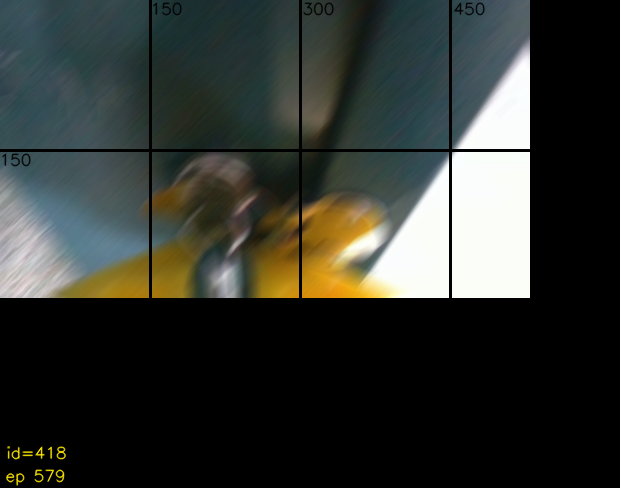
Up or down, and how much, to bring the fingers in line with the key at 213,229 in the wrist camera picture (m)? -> A correction of 0.022m up.
